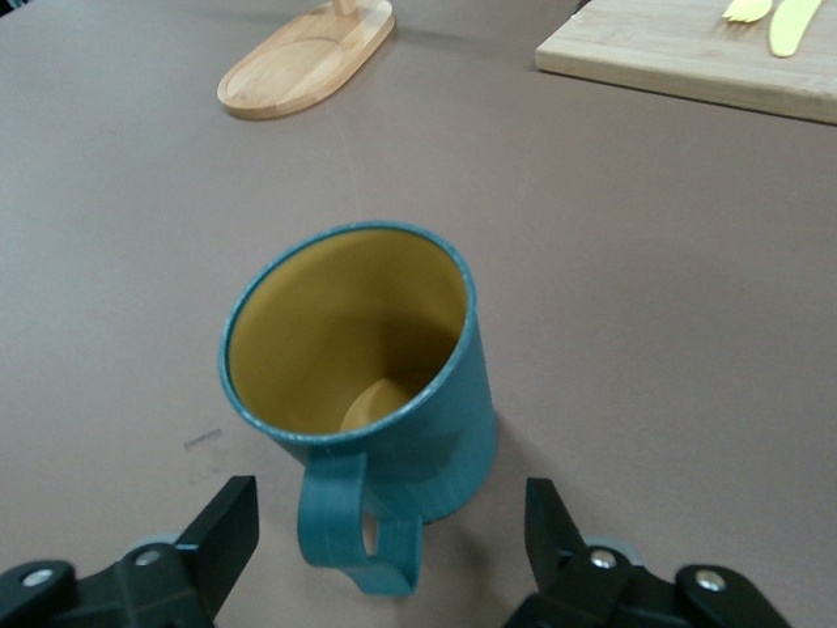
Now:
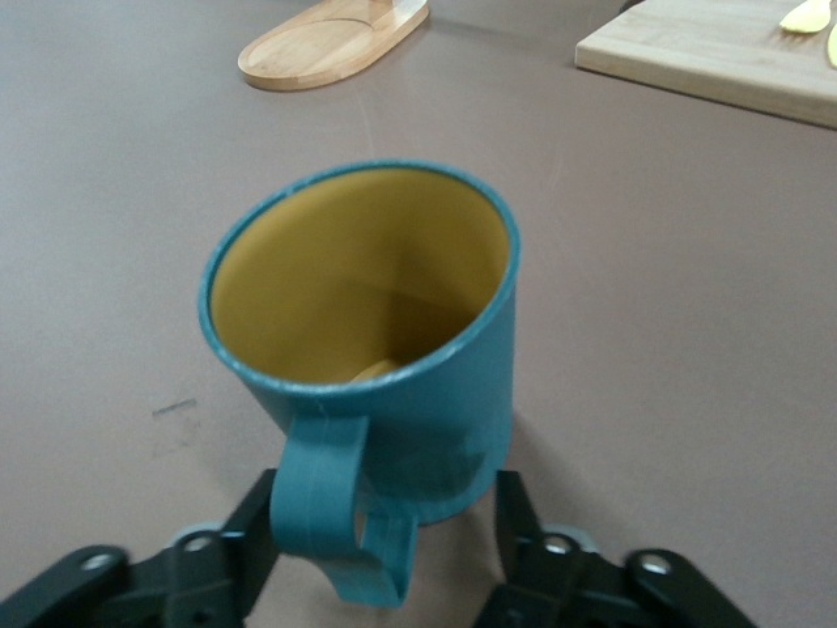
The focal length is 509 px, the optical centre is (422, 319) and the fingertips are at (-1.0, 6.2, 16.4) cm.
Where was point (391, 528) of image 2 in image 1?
[400, 528]
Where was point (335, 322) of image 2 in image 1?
[334, 354]
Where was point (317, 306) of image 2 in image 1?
[316, 345]
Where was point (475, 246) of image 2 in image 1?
[445, 287]
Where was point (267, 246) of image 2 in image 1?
[269, 308]
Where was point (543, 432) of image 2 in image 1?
[524, 431]
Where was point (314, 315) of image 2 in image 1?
[315, 353]
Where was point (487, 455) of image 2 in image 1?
[474, 461]
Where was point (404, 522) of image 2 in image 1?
[411, 523]
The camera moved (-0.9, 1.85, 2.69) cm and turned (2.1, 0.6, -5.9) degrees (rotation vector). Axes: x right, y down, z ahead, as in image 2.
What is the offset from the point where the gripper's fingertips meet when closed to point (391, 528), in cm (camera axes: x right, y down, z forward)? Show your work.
Same point in image 1: (400, 528)
Lens distortion: small
With the camera's turn undone = (400, 528) rotated by (-2.1, -0.6, 5.9) degrees = (372, 547)
Disparity in x = 372 − 391 = -19 px
Pixels from centre = 372 − 422 = -50 px
Depth = (focal length × move right − pixels from centre × move ahead) / disparity = (509 × (-0.9) − (-50) × 2.69) / (-19) = (-458.1 − (-134.5)) / (-19) = -323.6 / (-19) = 17.0 cm
Right of the camera = (x − centre x) × depth / focal length = (391 − 422) × 17.0 / 509 = -1.0 cm
Down from the camera = (y − centre y) × depth / focal length = (528 − 319) × 17.0 / 509 = 7.0 cm
From the fingertips = (right, down, depth) − fingertips = (-1.0, 7.0, 17.0) − (-1.0, 6.2, 16.4) = (0.0, 0.8, 0.6) cm
Between the fingers? maybe
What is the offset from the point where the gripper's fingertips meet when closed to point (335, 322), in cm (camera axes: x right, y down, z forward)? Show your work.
Same point in image 1: (334, 354)
Lens distortion: small
With the camera's turn undone = (334, 354) rotated by (-2.1, -0.6, 5.9) degrees = (324, 363)
Disparity in y = 363 − 322 = 41 px
Pixels from centre = 363 − 319 = 44 px
Depth = (focal length × move down − pixels from centre × move ahead) / disparity = (509 × 1.85 − 44 × 2.69) / 41 = (941.65 − 118.36) / 41 = 823.29 / 41 = 20.1 cm
Right of the camera = (x − centre x) × depth / focal length = (335 − 422) × 20.1 / 509 = -3.4 cm
Down from the camera = (y − centre y) × depth / focal length = (322 − 319) × 20.1 / 509 = 0.1 cm
From the fingertips = (right, down, depth) − fingertips = (-3.4, 0.1, 20.1) − (-1.0, 6.2, 16.4) = (-2.4, -6.1, 3.7) cm
Between the fingers? no
